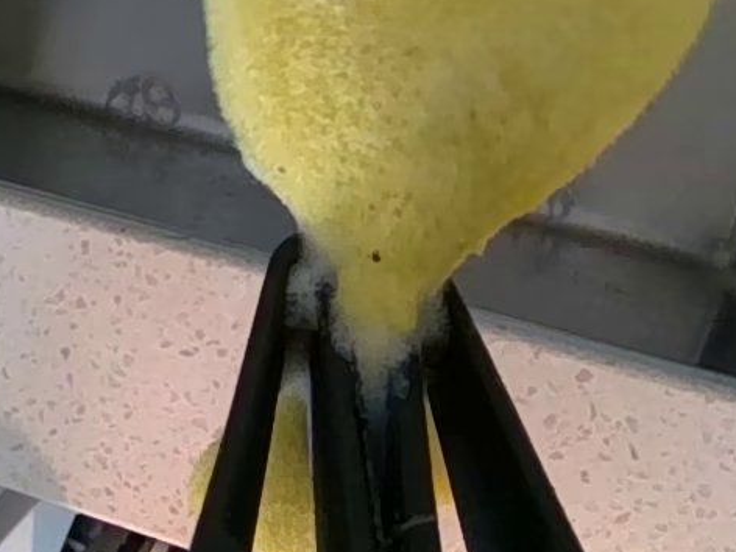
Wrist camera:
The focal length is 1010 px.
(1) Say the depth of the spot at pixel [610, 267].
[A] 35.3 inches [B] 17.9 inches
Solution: B
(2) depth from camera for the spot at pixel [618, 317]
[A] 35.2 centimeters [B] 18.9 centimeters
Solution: A
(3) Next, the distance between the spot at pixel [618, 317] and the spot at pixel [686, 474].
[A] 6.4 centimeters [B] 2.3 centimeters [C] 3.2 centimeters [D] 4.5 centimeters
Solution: A
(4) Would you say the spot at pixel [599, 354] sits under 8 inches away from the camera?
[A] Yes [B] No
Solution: B
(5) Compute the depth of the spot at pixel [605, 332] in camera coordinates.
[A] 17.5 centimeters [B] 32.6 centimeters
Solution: B
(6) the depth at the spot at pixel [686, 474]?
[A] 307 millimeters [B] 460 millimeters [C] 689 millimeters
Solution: A
